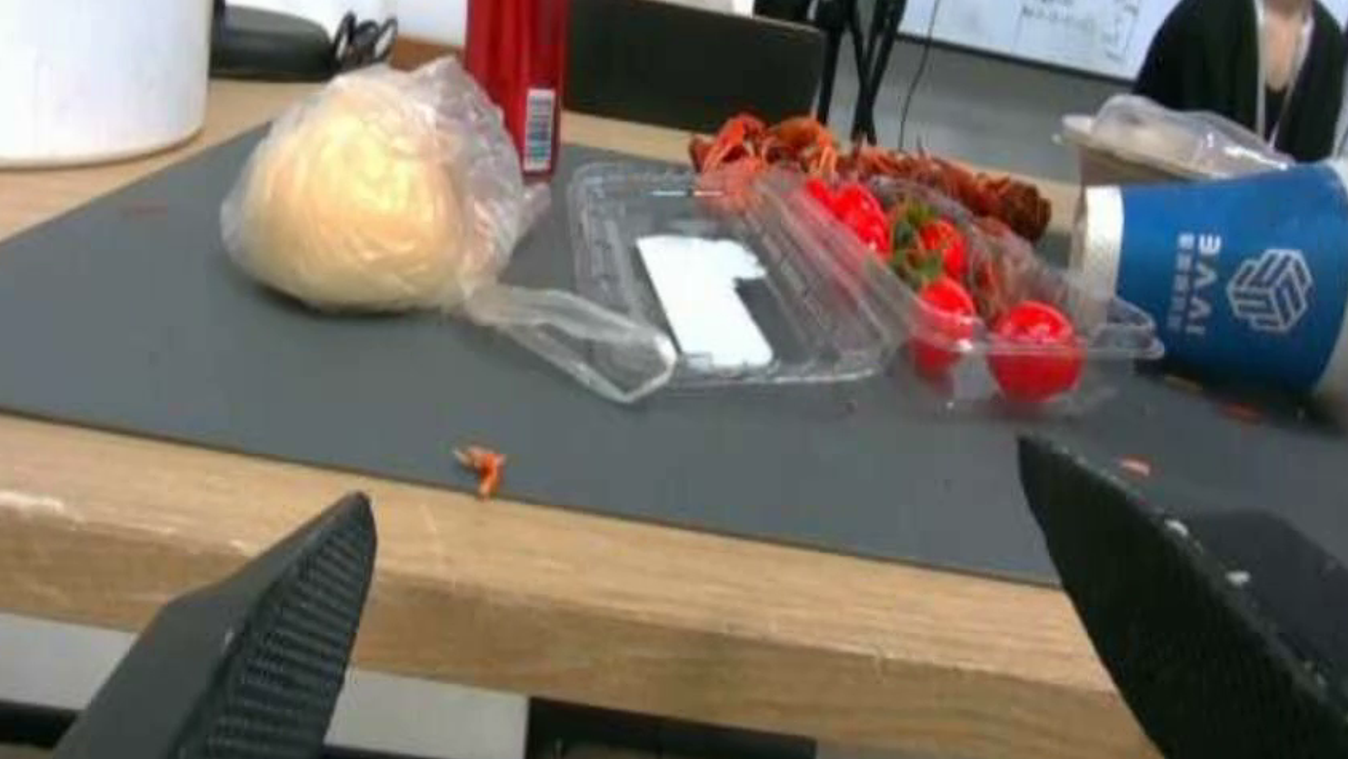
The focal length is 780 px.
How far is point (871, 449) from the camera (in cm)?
25.2
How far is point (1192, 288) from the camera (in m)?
0.324
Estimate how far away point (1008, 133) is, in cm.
269.5
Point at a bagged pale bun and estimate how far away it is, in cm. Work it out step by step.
Position in the image: (342, 213)
Endpoints: (234, 189), (458, 196)
Apparent size = sqrt((458 - 234)^2 + (196 - 189)^2) = 224 px
Actual size ≈ 7.9 cm
Depth = focal length * actual size / apparent size = 780 * 7.9 / 224 = 27.5 cm
